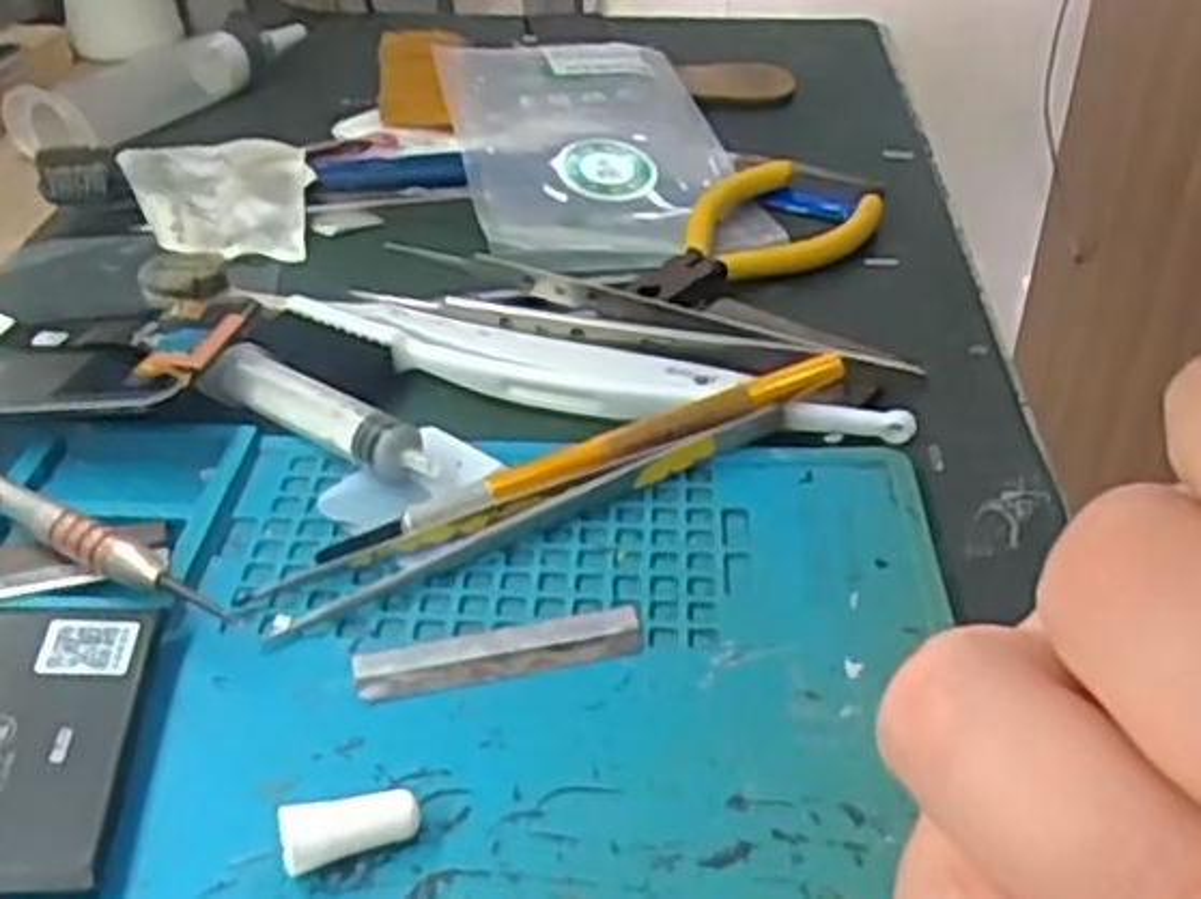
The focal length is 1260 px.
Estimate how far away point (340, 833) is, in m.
0.207
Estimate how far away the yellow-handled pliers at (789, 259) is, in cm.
39.1
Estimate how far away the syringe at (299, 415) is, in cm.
30.5
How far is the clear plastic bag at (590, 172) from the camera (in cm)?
44.6
